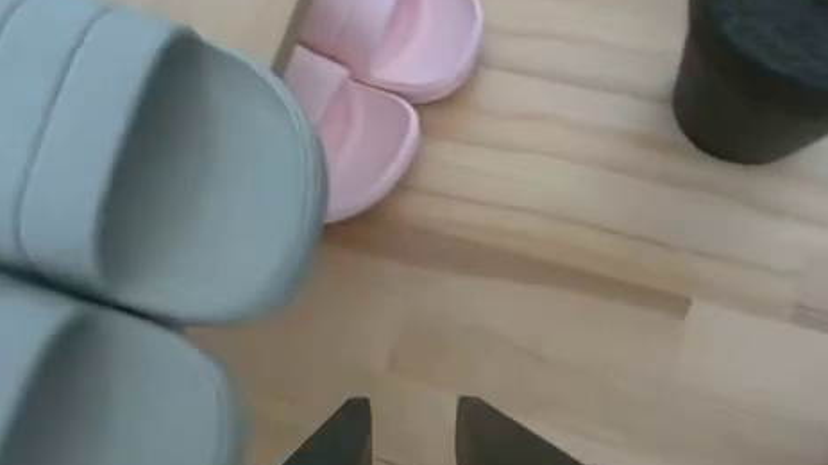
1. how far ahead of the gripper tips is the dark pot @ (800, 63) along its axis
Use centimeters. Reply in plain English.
Ignoring sideways offset, the dark pot @ (800, 63) is ahead of the fingertips along the approach axis by 18.2 cm.
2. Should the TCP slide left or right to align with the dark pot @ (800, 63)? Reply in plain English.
In this image, the dark pot @ (800, 63) sits on the gripper's right.
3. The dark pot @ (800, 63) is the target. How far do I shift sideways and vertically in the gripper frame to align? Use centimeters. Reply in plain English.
Aligning the claw with the dark pot @ (800, 63) in the end effector's frame takes 18.3 cm to the right and 7.1 cm up.
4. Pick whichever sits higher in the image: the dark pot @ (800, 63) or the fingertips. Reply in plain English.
The dark pot @ (800, 63) is higher in the image.
